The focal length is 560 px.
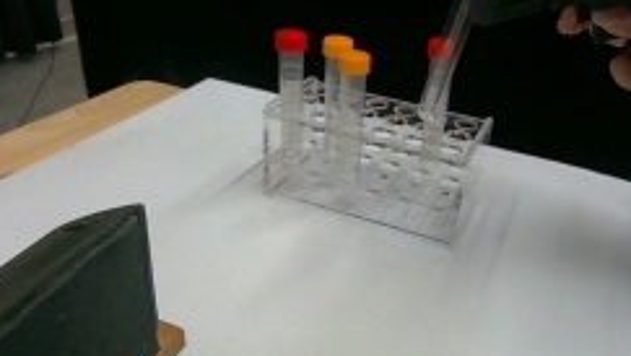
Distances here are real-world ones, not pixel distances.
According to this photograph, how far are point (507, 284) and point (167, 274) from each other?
0.728 feet

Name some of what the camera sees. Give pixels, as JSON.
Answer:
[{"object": "clear plastic rack", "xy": [372, 167]}]

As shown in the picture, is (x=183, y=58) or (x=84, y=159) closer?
(x=84, y=159)

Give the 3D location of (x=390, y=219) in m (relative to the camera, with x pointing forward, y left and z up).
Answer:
(0.422, -0.057, -0.032)

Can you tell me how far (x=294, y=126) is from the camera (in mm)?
422

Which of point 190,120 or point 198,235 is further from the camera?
point 190,120

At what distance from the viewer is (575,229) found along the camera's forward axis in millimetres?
425

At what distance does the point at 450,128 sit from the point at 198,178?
20.6 cm

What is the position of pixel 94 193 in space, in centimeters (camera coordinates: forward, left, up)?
(44.0, 16.4, -1.3)

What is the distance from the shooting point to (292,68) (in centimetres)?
40.4

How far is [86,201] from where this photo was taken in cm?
43.3

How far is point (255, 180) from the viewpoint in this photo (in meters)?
0.470

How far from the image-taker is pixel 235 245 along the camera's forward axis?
0.391 meters

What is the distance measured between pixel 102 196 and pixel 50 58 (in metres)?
2.274

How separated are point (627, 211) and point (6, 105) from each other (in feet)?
6.828

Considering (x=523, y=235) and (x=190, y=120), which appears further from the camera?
(x=190, y=120)

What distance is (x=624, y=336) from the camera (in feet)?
1.066

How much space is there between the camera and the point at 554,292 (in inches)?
14.16
